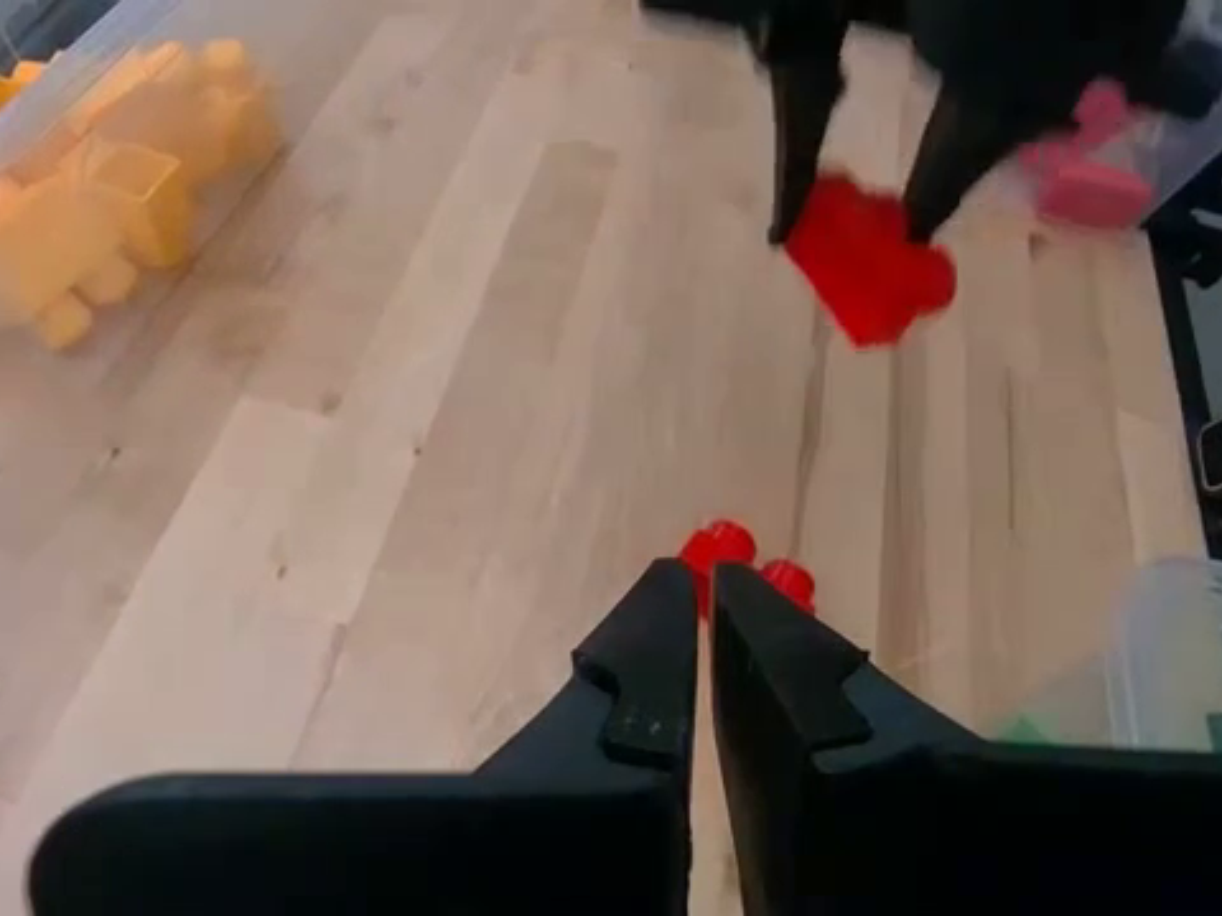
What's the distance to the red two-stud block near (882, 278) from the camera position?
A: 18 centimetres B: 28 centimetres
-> B
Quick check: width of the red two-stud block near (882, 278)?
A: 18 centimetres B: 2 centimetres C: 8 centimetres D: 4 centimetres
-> D
